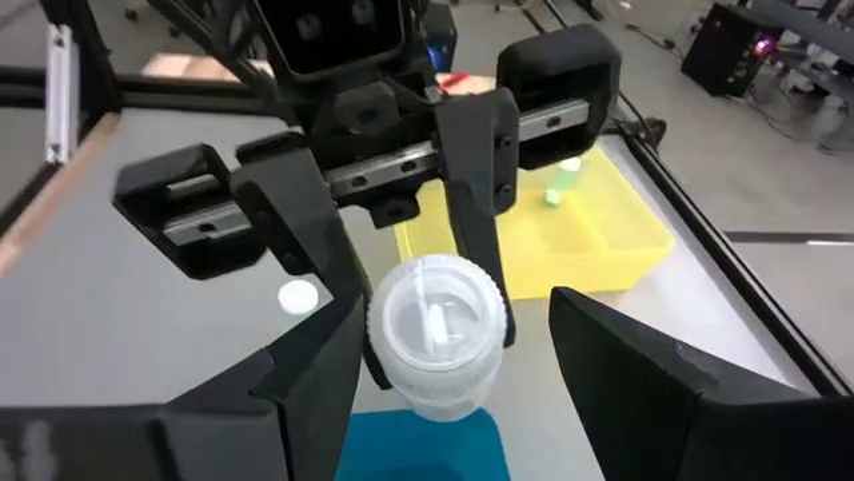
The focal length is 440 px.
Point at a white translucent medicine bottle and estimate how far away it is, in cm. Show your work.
Position in the image: (437, 315)
Endpoints: (370, 338), (503, 338)
Size in the image = 503 - 370 = 133 px
Physical size ~ 3.0 cm
Depth = focal length * physical size / size in the image = 440 * 3.0 / 133 = 9.9 cm
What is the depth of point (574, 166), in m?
0.478
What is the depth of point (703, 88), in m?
3.003
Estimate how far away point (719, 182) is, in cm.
216.7
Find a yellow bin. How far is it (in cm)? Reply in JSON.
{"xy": [597, 231], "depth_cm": 48.1}
